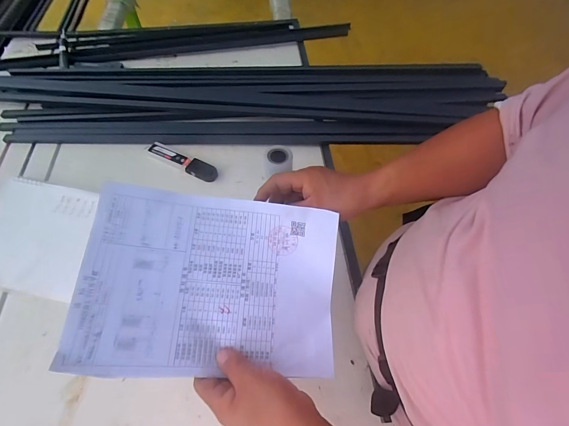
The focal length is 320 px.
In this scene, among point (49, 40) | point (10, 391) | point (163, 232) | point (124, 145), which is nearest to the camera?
point (163, 232)

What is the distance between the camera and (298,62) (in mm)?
831

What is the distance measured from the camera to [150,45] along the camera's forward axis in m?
0.82

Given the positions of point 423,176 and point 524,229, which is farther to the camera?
point 423,176

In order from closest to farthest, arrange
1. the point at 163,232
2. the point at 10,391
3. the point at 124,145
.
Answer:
the point at 163,232 → the point at 10,391 → the point at 124,145

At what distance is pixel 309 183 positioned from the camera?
39.7 cm

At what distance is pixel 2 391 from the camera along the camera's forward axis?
1.426 ft

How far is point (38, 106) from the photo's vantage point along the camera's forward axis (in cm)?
68.8

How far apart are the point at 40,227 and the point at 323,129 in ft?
1.82

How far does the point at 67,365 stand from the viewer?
308 mm

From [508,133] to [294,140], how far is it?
1.251ft

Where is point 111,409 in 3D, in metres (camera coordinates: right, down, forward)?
(-0.229, 0.261, 0.426)

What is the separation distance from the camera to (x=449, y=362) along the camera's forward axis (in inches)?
11.17

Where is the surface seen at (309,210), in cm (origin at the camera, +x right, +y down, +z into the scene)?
(3.1, -0.4, 39.9)

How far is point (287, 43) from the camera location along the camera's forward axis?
2.779 ft

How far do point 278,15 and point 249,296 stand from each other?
97.8 cm

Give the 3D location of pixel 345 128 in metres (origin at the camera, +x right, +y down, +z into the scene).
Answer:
(0.128, -0.177, 0.664)

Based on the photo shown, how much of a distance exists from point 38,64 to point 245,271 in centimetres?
78.7

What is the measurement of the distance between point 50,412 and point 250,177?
0.46m

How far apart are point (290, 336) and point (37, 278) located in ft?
1.37

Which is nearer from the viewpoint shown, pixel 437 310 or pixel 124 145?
pixel 437 310

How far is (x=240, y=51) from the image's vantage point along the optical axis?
2.736 ft
